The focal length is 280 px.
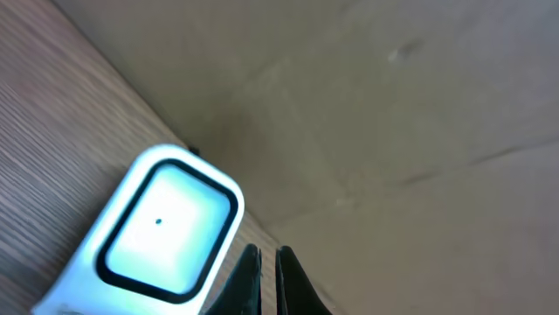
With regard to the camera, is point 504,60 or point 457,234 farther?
point 457,234

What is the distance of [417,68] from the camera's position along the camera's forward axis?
185mm

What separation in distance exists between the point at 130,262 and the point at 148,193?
0.04 m

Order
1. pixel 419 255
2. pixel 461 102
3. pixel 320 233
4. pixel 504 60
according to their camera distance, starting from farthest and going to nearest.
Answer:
pixel 320 233
pixel 419 255
pixel 461 102
pixel 504 60

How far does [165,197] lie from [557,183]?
26.5 centimetres

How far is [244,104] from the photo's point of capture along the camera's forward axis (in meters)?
0.26

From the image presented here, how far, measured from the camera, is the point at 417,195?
0.780 feet

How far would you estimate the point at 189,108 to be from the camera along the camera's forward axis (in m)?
0.28

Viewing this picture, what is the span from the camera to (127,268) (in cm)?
16.8

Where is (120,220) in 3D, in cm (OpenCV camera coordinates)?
(-9.4, 3.8, 17.0)

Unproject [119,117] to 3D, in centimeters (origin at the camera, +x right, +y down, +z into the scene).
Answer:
(-15.0, -3.7, 26.7)

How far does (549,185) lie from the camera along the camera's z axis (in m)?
0.19

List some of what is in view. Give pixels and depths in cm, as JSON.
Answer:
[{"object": "scanner", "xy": [167, 222], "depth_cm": 18.9}]

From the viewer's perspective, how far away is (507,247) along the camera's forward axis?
23.0 centimetres

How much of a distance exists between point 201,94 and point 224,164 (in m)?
0.08

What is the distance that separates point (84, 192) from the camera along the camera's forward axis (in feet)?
0.74

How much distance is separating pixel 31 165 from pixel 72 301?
11.4 cm

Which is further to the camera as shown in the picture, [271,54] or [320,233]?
[320,233]
